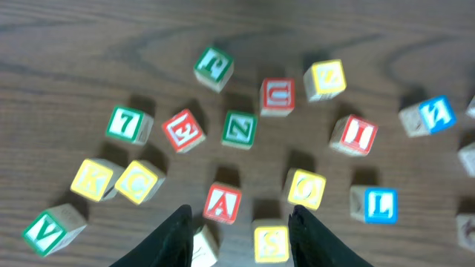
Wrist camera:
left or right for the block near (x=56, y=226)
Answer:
Left
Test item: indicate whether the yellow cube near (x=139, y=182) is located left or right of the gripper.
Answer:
Left
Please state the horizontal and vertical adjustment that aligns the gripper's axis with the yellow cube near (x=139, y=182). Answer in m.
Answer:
Left 0.091 m, down 0.065 m
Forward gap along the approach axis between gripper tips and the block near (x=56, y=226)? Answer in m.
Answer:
0.084 m
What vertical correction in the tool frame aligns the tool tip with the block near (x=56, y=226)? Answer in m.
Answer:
Down 0.097 m
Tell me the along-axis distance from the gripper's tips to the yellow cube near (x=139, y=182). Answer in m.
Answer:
0.107 m
